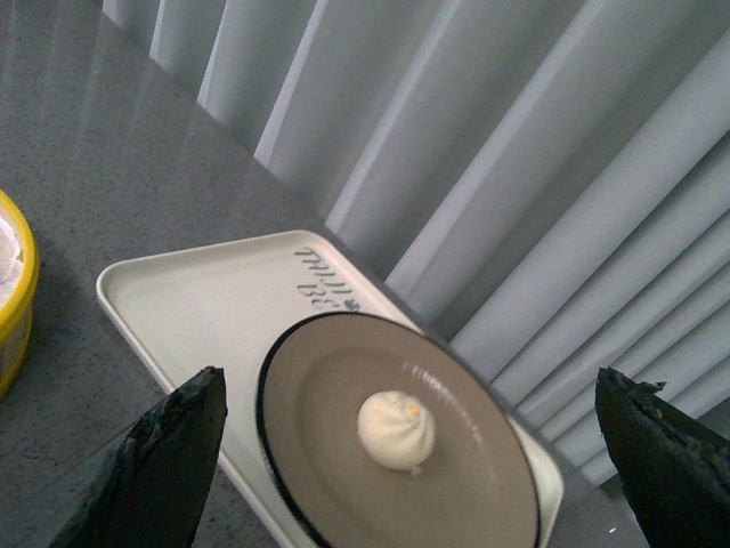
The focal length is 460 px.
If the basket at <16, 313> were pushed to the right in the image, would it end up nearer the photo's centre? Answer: yes
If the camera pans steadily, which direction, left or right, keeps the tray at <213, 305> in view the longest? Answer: left
